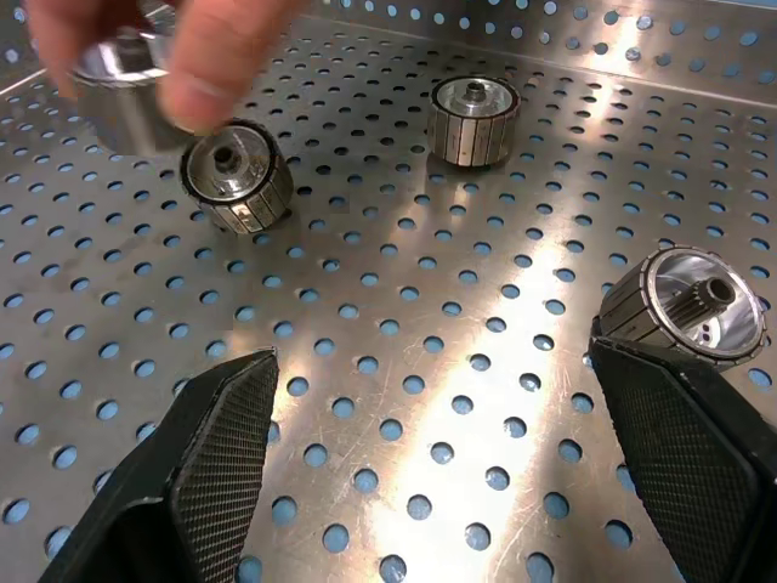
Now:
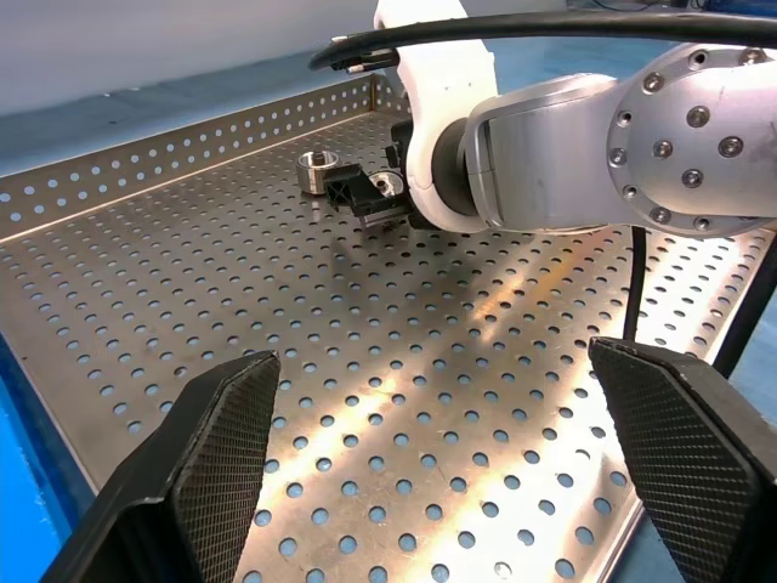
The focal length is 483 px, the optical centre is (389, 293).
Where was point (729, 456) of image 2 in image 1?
on the gripper
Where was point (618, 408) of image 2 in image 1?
on the gripper
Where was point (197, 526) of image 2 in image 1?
on the gripper
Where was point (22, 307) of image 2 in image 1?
out of view
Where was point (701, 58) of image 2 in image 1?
out of view
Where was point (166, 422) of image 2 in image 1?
on the gripper
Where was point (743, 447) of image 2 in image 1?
on the gripper
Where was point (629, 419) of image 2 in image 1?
on the gripper
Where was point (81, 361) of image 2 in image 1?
out of view
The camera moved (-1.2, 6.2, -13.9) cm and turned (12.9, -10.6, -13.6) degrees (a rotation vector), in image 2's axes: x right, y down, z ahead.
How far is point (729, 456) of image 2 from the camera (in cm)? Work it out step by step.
Match in image 1: it moves with the camera, so can't triangulate
Depth by eye ≈ 6.3 cm
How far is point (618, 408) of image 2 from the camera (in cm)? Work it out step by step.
Match in image 1: it moves with the camera, so can't triangulate
Depth by eye ≈ 9.4 cm
